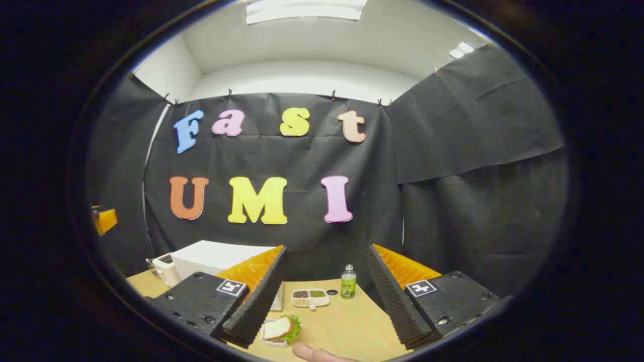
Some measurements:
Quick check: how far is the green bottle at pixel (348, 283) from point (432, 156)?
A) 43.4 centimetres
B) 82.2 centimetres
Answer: B
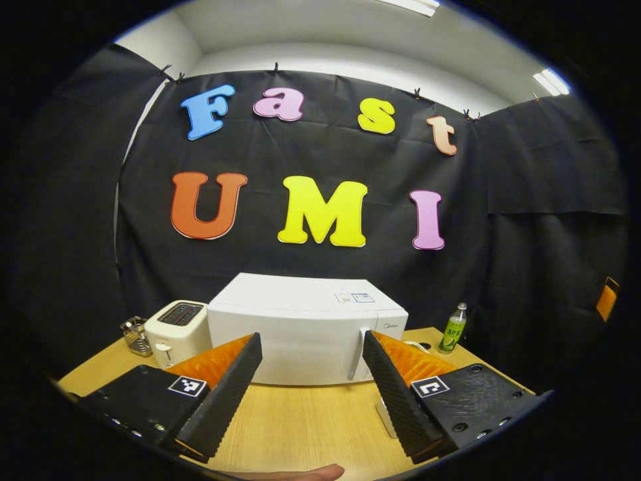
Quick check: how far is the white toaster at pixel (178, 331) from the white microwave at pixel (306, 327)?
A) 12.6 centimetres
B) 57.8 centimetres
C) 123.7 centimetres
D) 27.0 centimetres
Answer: D
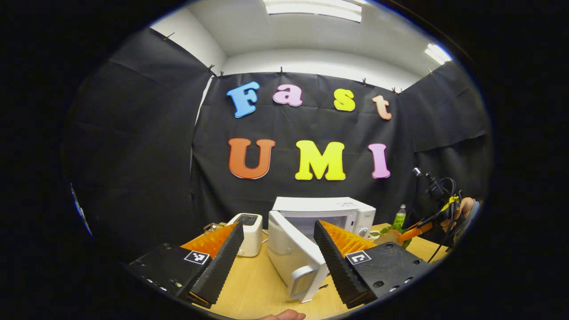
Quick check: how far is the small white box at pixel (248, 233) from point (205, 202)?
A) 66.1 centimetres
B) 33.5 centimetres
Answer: A
